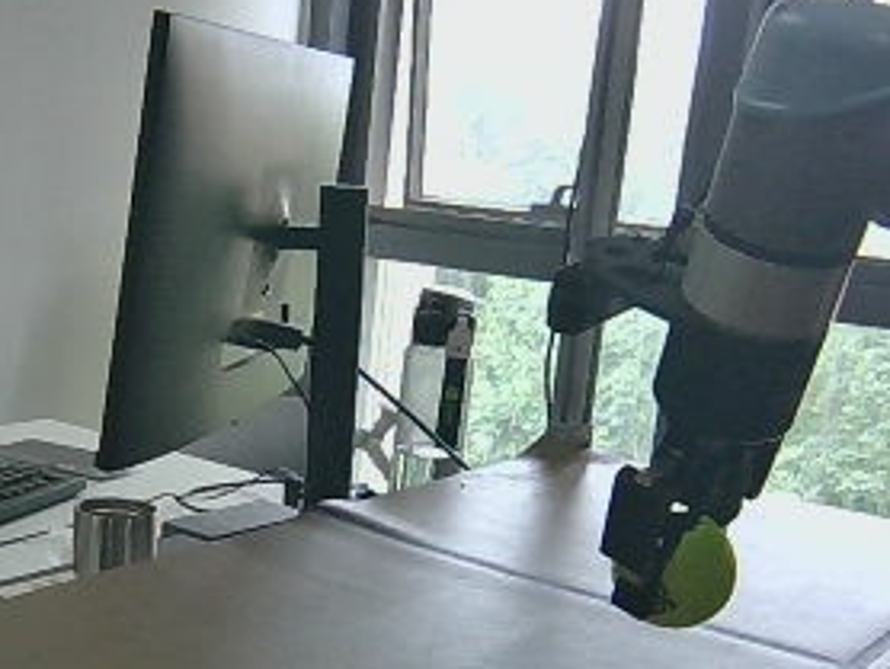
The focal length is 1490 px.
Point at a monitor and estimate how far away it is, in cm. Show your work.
Position in the image: (241, 116)
Edges: (226, 426), (274, 38)
Size in pixels = sqrt((274 - 226)^2 + (426 - 38)^2) = 391 px
Physical size ≈ 31.3 cm
Depth = focal length * physical size / size in pixels = 1490 * 31.3 / 391 = 119.3 cm
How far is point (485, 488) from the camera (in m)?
1.24
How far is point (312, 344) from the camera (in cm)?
127.7
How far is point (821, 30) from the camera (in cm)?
65.0
